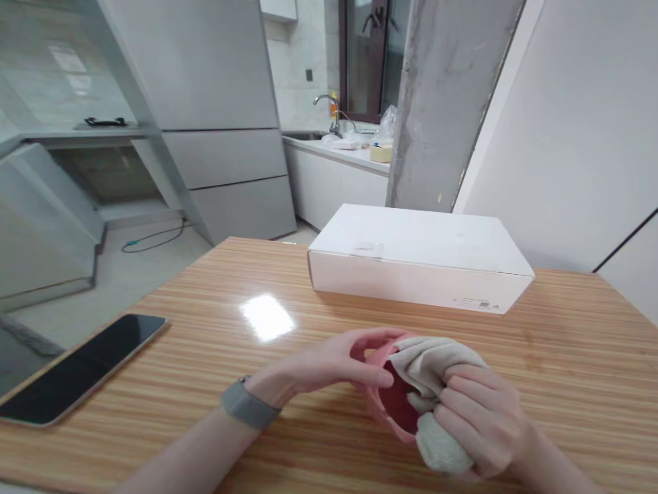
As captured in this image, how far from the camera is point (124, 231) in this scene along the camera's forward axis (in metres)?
2.290

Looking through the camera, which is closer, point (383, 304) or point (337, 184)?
point (383, 304)

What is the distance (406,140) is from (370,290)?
0.579 meters

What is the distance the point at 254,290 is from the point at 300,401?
24.5cm

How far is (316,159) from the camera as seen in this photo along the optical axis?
4.631 ft

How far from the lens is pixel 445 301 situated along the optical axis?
41.0cm

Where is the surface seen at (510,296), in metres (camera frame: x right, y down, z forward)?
(0.288, 0.106, 0.365)

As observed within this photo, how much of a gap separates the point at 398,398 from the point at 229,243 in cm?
53.2

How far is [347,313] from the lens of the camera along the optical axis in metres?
0.433

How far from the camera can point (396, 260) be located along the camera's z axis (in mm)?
373

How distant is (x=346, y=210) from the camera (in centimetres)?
55.9

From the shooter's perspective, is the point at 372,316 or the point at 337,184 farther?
the point at 337,184

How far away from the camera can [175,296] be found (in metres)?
0.508

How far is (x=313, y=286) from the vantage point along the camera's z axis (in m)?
0.479

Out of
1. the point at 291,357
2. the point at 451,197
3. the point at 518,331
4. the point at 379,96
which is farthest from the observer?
the point at 379,96

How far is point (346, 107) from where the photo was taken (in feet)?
6.001

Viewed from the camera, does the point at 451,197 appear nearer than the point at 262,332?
No

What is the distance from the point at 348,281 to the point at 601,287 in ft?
1.716

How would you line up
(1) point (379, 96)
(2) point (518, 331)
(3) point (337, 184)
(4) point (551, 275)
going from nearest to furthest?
(2) point (518, 331) → (4) point (551, 275) → (3) point (337, 184) → (1) point (379, 96)

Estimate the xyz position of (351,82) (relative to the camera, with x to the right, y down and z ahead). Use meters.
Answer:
(0.155, -1.574, 1.690)

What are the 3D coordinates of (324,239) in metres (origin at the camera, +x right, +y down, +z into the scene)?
(-0.006, -0.016, 0.436)

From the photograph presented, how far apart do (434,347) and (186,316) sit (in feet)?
1.309

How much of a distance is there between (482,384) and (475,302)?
223 mm
